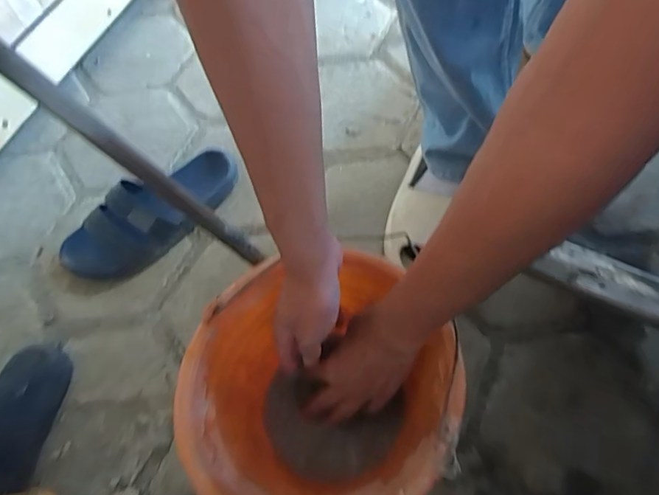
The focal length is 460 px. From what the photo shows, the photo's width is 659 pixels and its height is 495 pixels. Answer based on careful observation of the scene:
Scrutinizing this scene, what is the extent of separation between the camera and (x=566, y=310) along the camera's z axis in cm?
55.3

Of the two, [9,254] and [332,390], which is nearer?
[332,390]

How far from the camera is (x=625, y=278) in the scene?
31.2 cm

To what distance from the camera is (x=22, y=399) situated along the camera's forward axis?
1.857ft

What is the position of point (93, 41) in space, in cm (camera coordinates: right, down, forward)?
(-39.8, -35.1, 82.3)

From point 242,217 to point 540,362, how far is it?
16.95 inches

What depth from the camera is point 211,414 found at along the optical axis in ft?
1.370

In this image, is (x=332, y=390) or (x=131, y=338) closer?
(x=332, y=390)

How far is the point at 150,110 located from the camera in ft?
2.499

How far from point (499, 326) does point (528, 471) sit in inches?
6.40

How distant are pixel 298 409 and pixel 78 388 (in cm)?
26.5

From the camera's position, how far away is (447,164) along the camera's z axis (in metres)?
0.537

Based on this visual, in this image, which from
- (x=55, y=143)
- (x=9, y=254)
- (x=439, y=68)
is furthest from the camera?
(x=55, y=143)

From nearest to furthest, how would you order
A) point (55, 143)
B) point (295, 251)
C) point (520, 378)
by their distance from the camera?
point (295, 251), point (520, 378), point (55, 143)

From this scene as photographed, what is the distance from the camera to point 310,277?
0.362 m

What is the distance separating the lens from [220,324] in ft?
1.403

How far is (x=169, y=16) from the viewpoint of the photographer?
34.54 inches

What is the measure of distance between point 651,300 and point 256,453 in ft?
1.231

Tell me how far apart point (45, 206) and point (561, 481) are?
76.1 cm

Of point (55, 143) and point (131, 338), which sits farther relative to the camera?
point (55, 143)

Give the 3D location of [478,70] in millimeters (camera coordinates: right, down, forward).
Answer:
(140, -165, 418)

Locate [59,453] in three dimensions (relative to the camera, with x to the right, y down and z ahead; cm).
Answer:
(-30.3, 23.3, 54.2)

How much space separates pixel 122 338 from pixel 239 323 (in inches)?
8.78
